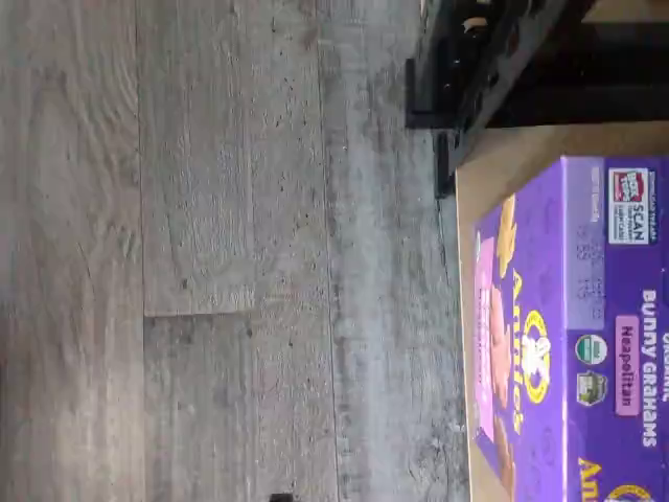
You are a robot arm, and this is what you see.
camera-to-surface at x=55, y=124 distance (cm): 50
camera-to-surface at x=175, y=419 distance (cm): 47
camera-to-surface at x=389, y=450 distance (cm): 47
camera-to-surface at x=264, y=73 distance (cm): 50
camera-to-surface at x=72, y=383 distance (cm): 48
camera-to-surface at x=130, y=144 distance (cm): 49
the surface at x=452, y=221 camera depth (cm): 48
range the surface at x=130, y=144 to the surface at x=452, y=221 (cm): 26
